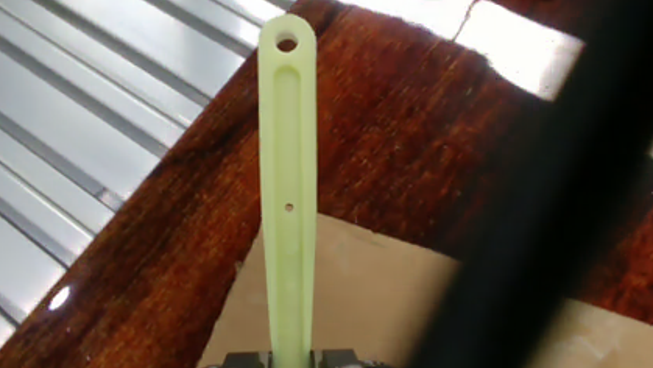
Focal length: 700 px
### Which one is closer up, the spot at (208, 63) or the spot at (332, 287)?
The spot at (332, 287) sits closer.

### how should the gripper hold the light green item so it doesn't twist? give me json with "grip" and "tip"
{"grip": "close the jaws across its narrow sides", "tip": "hold it firmly and keep it lined up straight while moving slowly"}

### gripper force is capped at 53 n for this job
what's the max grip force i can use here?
53 n

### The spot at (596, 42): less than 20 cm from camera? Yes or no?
no

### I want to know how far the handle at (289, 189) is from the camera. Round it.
Somewhere near 16 cm.

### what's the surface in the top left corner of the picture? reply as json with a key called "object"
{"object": "ridged silvery metal-looking panel"}

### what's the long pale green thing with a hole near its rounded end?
a plastic-looking utensil handle

